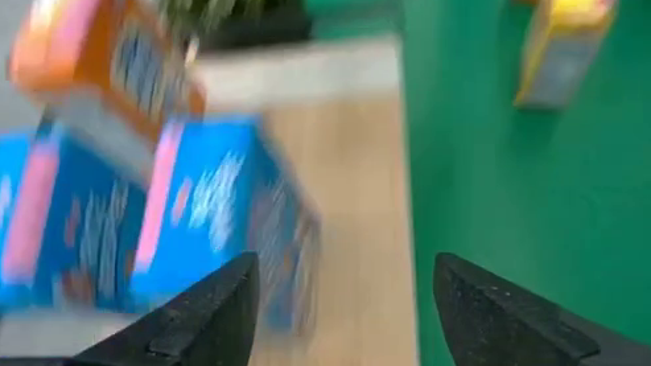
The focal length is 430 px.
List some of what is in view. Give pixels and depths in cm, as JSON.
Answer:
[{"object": "blue boxes", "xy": [134, 218], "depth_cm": 21.6}]

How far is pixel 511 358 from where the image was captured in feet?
0.238

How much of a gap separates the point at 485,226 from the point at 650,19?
0.961 feet

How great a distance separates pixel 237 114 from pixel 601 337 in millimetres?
282

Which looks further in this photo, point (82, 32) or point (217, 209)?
point (82, 32)

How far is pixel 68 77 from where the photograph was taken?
0.656 ft

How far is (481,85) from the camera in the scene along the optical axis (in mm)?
464

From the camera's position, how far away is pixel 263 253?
0.169 m

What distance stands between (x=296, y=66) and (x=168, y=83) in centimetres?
9.8

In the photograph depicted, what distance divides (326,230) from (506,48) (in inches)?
13.35

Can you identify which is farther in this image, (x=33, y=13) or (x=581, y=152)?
(x=581, y=152)

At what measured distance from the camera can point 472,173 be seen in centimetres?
42.4

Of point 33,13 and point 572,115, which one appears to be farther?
point 572,115

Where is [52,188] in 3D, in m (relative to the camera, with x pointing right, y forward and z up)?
(-0.110, 0.166, -0.002)

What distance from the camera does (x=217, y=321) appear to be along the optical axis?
0.236 ft

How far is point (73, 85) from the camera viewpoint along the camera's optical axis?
8.02 inches

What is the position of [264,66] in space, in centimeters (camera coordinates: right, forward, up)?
(-4.7, 33.1, 8.9)

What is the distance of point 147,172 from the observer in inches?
11.62
